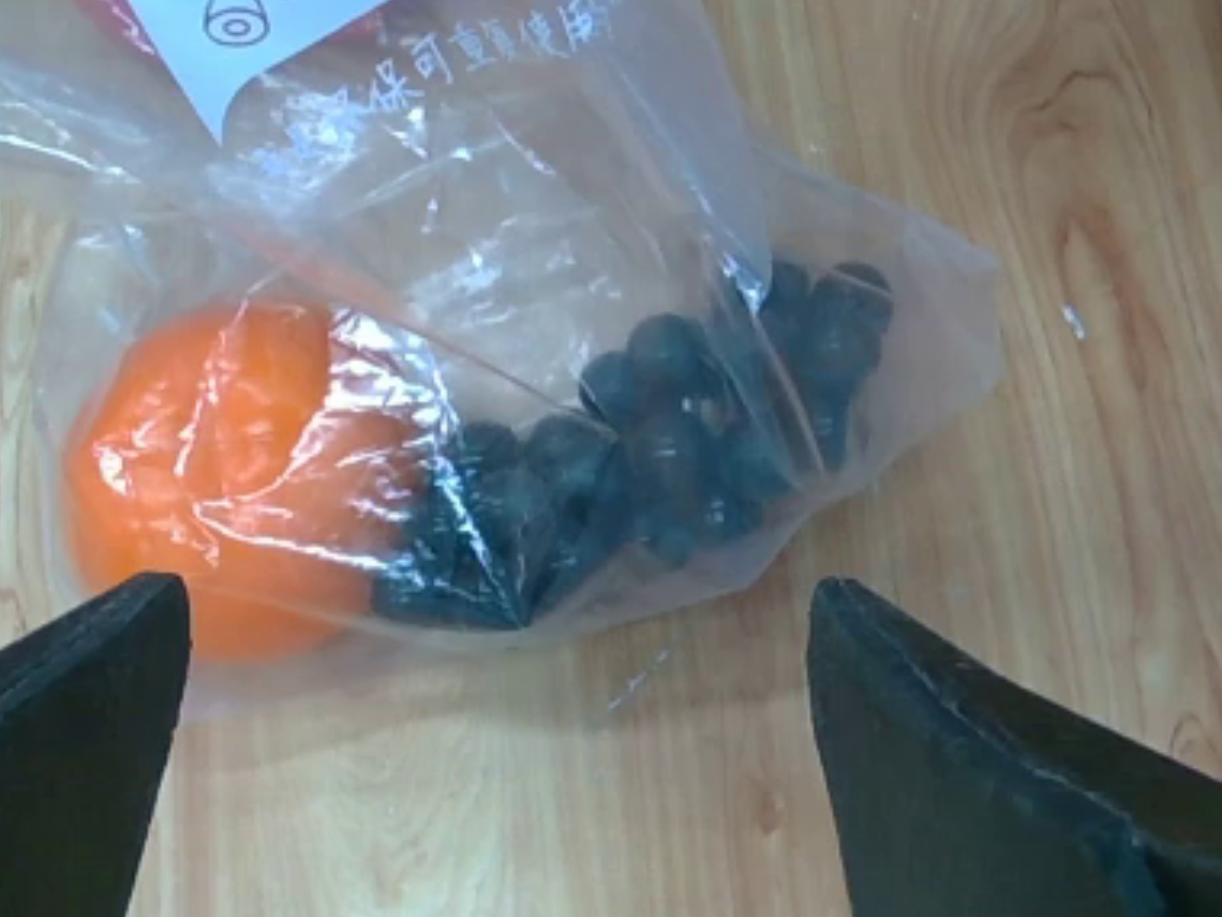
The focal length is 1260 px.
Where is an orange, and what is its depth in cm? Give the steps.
Position in the image: (229, 464)
Edge pixels: (114, 384), (376, 559)
Size in pixels = √((376 − 114)² + (559 − 384)²) = 315 px
Real size ≈ 7.0 cm
Distance from the camera = focal length × real size ÷ size in pixels = 1260 × 7.0 ÷ 315 = 28.0 cm
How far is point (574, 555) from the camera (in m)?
0.248
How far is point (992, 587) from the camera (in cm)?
29.7
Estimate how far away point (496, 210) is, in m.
0.217
